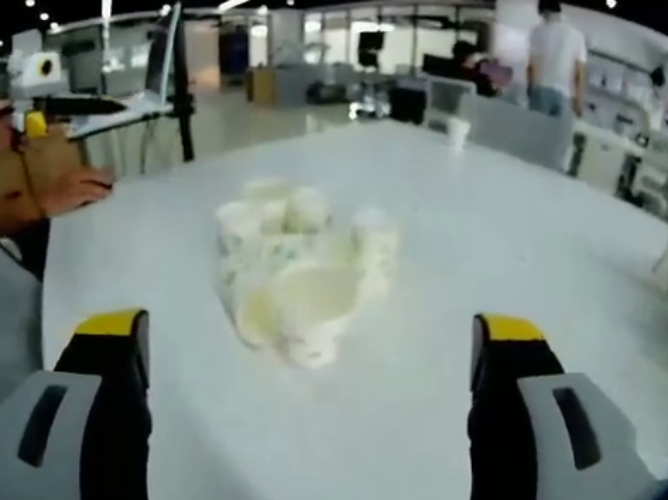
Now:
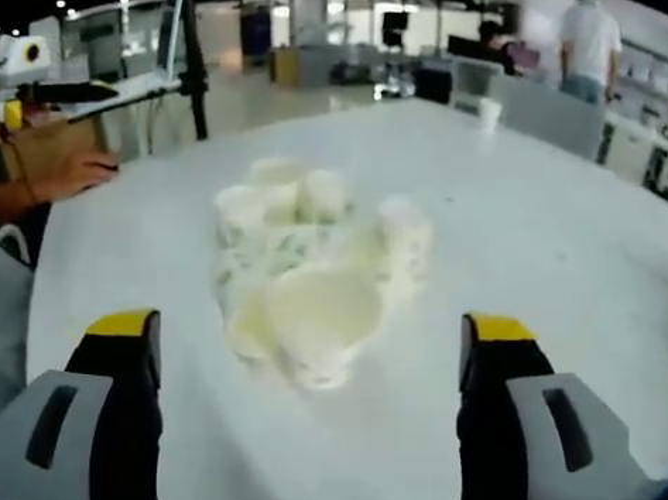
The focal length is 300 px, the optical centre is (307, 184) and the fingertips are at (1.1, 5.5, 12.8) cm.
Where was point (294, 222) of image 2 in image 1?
[282, 232]
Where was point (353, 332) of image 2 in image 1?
[337, 312]
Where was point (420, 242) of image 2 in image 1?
[389, 245]
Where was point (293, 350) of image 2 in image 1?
[288, 332]
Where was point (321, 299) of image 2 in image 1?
[312, 288]
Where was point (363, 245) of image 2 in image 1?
[342, 249]
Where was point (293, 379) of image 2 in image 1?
[288, 360]
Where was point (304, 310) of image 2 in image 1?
[299, 297]
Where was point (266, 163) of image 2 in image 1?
[258, 182]
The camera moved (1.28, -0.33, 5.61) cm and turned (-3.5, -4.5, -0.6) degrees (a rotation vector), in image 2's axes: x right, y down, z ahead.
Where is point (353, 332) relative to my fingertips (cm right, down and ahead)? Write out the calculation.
Match in image 1: (337, 312)
Lens distortion: too large to triangulate
Depth ≈ 15.9 cm
Right of the camera ≈ 2.7 cm
Down from the camera ≈ 8.7 cm
Offset = (right, down, depth) - fingertips = (2.7, 8.7, 15.9) - (1.1, 5.5, 12.8) = (1.6, 3.2, 3.1) cm
Between the fingers? no
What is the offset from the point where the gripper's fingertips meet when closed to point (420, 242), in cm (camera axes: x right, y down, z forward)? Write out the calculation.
Match in image 1: (389, 245)
Lens distortion: small
Corrected for the turn = (389, 245) rotated by (3.5, 4.5, 0.6) degrees = (413, 228)
Parallax in y = 228 - 242 = -14 px
Pixels from centre = 228 - 184 = 44 px
Depth = (focal length · move down - pixels from centre · move ahead) / parallax = (300 · (-0.33) - 44 · 5.61) / (-14) = (-99 - 246.84) / (-14) = -345.84 / (-14) = 24.7 cm
Right of the camera ≈ 9.8 cm
Down from the camera ≈ 5.1 cm
Offset = (right, down, depth) - fingertips = (9.8, 5.1, 24.7) - (1.1, 5.5, 12.8) = (8.7, -0.4, 11.9) cm
Between the fingers? no
